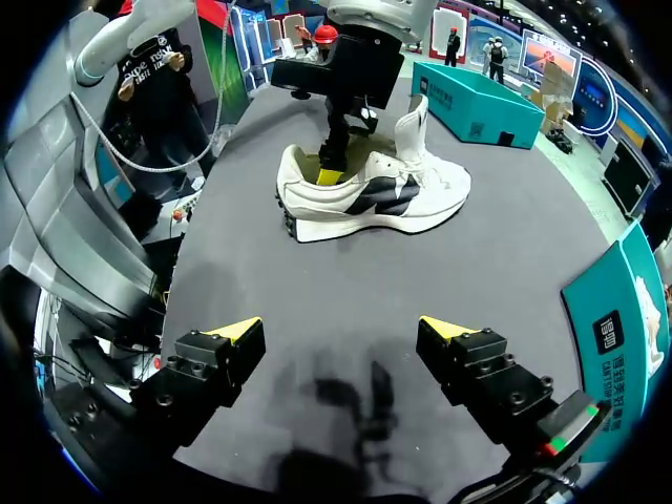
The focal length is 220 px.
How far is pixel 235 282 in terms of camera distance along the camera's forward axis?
0.27 m

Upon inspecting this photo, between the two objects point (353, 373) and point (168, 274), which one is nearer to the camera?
point (353, 373)

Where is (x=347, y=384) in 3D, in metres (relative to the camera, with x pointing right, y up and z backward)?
(0.006, -0.147, -0.196)

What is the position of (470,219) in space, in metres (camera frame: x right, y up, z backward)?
(0.207, 0.035, -0.311)

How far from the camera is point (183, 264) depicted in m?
0.29

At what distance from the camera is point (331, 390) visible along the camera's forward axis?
19.3 cm

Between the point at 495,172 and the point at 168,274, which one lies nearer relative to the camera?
the point at 495,172

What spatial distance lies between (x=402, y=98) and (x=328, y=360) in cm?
79.0

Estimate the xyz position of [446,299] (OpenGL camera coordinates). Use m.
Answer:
(0.128, -0.070, -0.242)

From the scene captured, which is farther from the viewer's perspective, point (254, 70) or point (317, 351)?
point (254, 70)

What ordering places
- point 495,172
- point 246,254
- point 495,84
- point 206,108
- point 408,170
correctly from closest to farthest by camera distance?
1. point 408,170
2. point 246,254
3. point 495,172
4. point 495,84
5. point 206,108

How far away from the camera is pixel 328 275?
0.27 m

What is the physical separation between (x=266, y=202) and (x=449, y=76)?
0.80 metres

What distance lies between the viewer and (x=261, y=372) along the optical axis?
0.671ft

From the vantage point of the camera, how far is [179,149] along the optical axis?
0.87m

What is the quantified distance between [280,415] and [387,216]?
273 millimetres

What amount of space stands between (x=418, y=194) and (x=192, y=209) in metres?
0.76

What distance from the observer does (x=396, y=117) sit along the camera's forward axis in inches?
20.91

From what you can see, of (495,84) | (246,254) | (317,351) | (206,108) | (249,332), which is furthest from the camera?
(206,108)

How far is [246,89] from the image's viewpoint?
3239 mm

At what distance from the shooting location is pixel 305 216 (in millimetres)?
277

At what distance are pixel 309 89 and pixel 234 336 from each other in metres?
0.20

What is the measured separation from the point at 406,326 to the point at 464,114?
0.48 meters
